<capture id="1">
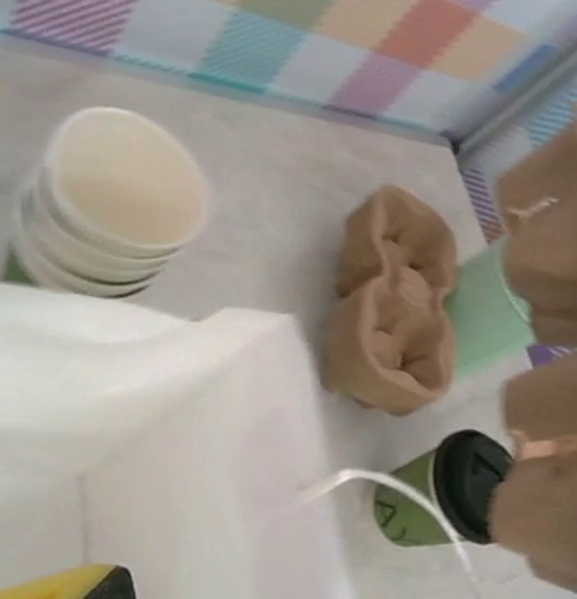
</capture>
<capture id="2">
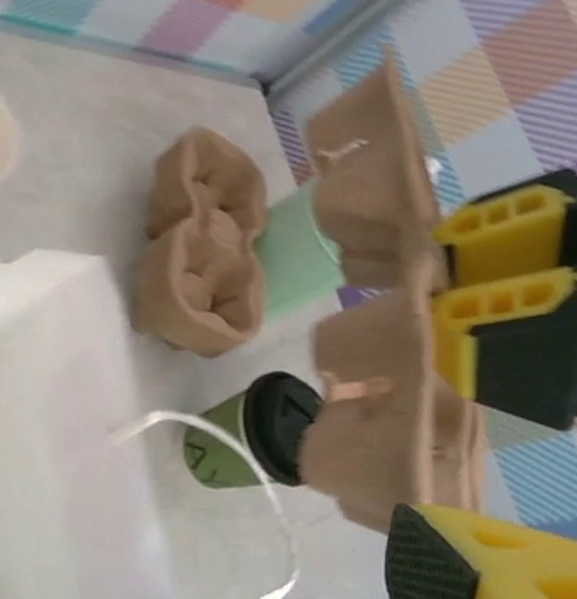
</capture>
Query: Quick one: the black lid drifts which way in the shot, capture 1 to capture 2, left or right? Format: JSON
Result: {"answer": "left"}
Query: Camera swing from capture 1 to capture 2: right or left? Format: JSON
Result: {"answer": "right"}
